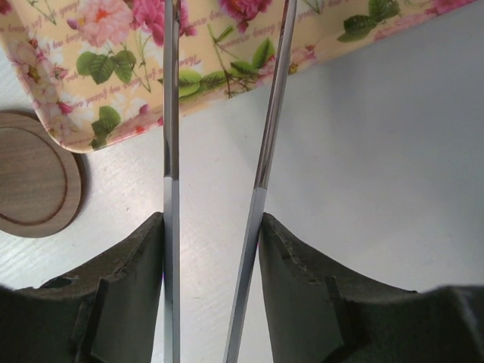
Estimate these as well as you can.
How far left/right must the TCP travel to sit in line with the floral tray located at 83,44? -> Left by 7.7cm
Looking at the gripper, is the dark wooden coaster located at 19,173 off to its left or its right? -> Left
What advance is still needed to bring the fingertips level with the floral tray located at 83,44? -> Roughly 10.4cm
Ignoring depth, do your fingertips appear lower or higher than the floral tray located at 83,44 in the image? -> Lower
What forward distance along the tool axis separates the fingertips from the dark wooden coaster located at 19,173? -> Roughly 6.1cm
